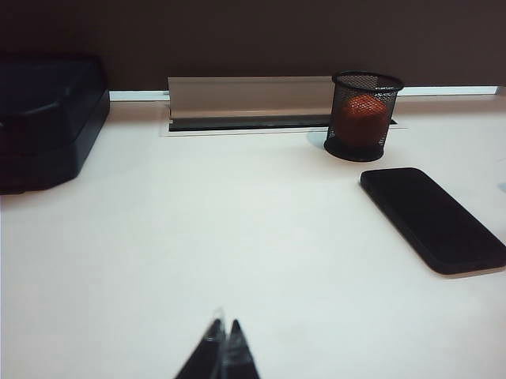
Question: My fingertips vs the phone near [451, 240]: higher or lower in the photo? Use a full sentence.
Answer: In the photo, the fingertips appear lower than the phone near [451, 240].

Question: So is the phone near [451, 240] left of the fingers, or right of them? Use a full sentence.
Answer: Measured against the claw, the phone near [451, 240] lies right.

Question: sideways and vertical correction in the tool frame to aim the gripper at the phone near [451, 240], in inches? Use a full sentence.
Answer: In the tool frame, pointing the fingers straight at the phone near [451, 240] calls for a shift of 7.0 in to the right and 4.5 in down.

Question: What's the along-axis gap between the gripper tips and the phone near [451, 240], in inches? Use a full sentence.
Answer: The fingertips would come level with the phone near [451, 240] after a forward move of 7.7 in.

